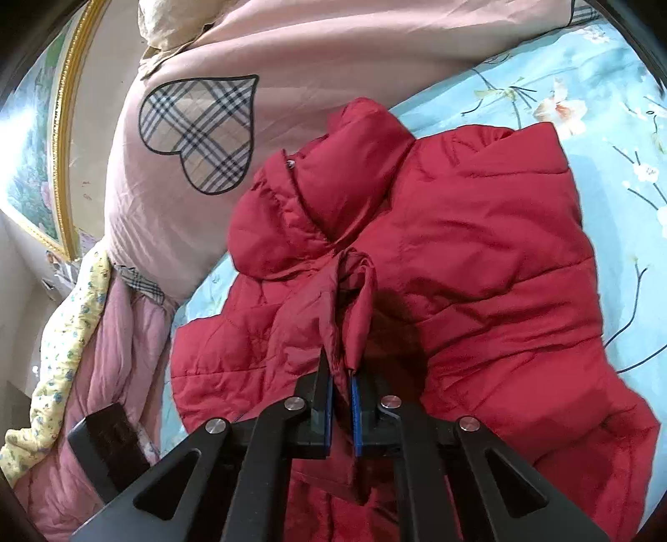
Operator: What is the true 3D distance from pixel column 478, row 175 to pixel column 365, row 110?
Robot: Around 141 millimetres.
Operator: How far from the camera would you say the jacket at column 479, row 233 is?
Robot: About 101 millimetres.
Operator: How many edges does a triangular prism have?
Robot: A triangular prism has nine edges.
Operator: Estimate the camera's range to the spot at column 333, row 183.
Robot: Its depth is about 214 millimetres.
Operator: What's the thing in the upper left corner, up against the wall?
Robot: A gold-framed picture
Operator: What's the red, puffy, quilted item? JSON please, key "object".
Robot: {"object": "padded jacket"}
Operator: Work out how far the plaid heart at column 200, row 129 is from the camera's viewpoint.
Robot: About 259 millimetres.
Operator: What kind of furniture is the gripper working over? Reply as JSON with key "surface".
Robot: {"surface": "bed"}
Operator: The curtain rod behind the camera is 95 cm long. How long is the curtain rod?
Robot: The curtain rod is 95 cm long.
